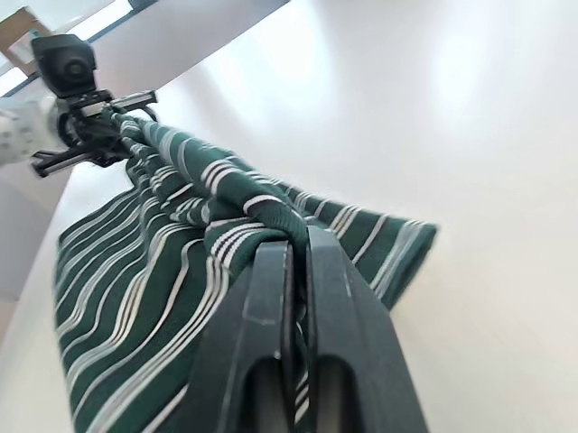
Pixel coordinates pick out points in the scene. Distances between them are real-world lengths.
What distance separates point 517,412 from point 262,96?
390mm

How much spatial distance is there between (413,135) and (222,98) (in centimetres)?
32.9

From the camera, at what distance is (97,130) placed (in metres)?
0.31

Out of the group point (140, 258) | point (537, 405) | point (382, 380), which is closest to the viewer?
point (382, 380)

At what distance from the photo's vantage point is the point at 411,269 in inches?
5.36

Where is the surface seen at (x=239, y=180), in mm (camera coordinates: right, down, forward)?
(-22, -21, 118)

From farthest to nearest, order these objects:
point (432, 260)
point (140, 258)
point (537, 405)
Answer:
point (140, 258) → point (432, 260) → point (537, 405)

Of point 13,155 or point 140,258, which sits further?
point 13,155

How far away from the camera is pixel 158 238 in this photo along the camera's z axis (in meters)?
0.20

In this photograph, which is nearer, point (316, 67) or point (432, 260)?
point (432, 260)

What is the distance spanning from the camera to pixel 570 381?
9.3 centimetres

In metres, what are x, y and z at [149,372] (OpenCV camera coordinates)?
(-0.075, 0.076, 0.145)

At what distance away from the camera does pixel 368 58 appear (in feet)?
1.01

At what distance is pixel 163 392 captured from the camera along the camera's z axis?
0.13 metres

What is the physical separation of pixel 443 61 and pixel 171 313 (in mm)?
297

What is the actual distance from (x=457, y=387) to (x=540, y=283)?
57mm

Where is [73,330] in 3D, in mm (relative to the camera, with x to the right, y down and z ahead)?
(-157, 73, 198)

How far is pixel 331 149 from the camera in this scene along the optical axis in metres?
0.23

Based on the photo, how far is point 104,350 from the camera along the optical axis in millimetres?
169

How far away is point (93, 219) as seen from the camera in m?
0.31

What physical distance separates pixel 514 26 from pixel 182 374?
0.36 metres

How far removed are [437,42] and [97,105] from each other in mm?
367

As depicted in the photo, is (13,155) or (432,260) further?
(13,155)
